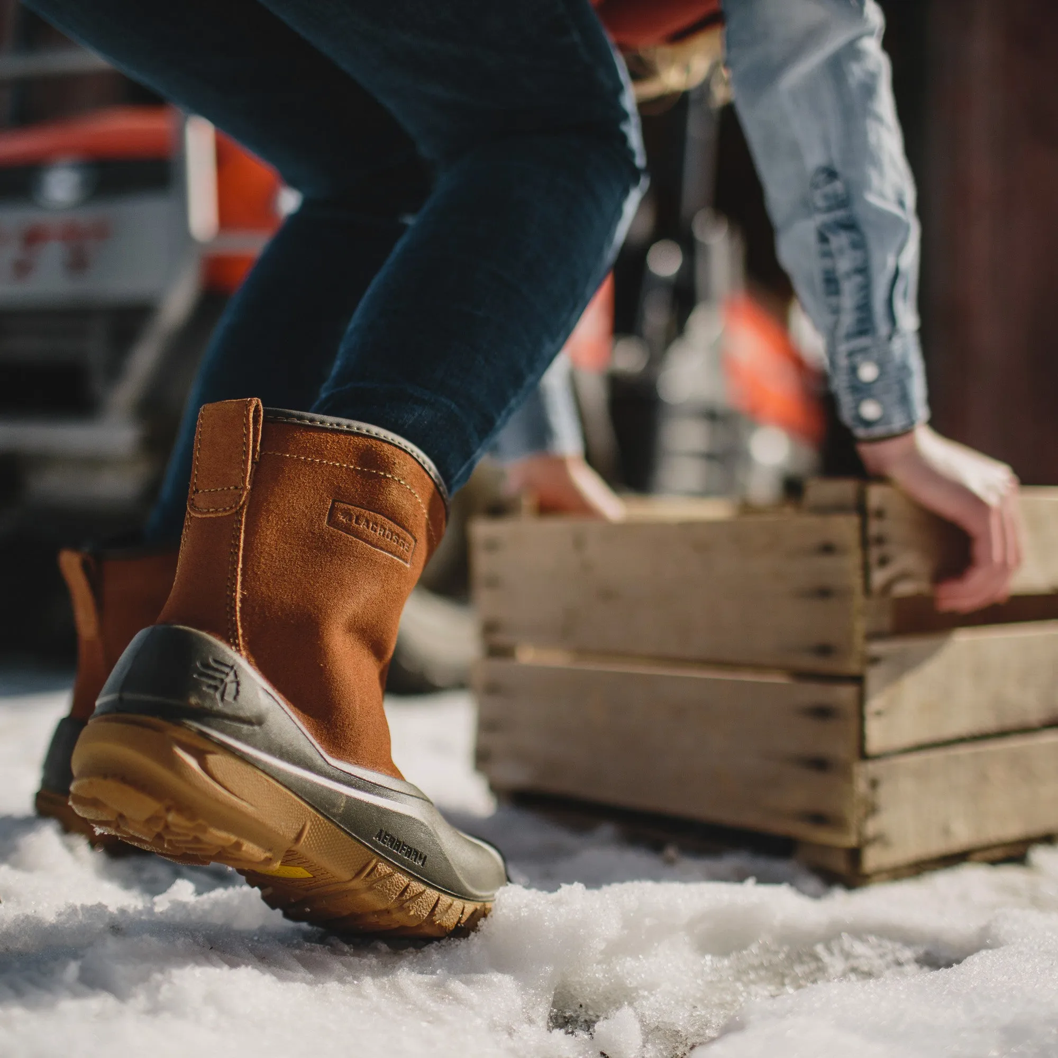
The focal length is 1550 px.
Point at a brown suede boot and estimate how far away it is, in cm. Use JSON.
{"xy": [286, 683], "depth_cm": 85.4}
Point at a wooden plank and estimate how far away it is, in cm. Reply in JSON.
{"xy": [677, 587], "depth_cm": 126.6}
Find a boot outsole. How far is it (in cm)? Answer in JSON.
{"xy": [247, 829], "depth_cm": 82.0}
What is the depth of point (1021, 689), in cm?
124.4
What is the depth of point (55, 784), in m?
1.054
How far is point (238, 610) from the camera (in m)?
0.847
